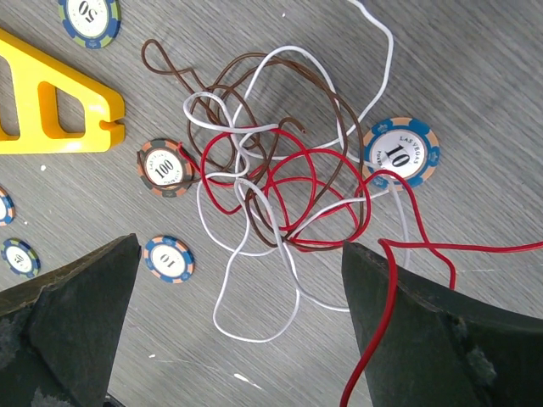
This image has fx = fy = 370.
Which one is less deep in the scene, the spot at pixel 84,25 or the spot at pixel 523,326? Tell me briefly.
The spot at pixel 523,326, I think.
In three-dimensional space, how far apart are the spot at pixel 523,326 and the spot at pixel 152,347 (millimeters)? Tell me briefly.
Roughly 313 millimetres.
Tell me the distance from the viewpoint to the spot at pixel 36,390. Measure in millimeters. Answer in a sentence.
It's about 75 millimetres away.
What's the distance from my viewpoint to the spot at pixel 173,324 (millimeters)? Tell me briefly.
Depth: 299 millimetres.
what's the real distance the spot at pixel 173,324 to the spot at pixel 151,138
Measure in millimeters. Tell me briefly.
Best guess: 158 millimetres.
